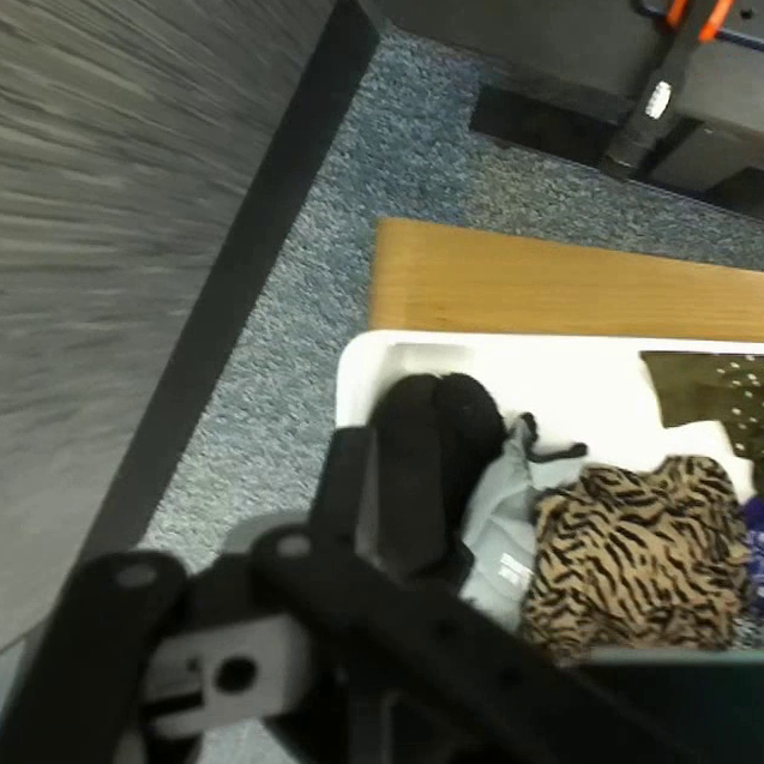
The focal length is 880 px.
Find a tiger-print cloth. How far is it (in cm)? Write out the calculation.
Location: (639, 579)
Edges: (535, 566), (746, 548)
Apparent size = sqrt((746 - 535)**2 + (566 - 548)**2) = 212 px
True size ~ 15.7 cm
Depth = focal length * true size / apparent size = 880 * 15.7 / 212 = 65.2 cm
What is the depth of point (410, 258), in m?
0.699
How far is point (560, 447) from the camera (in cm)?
65.9
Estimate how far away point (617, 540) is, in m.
0.631
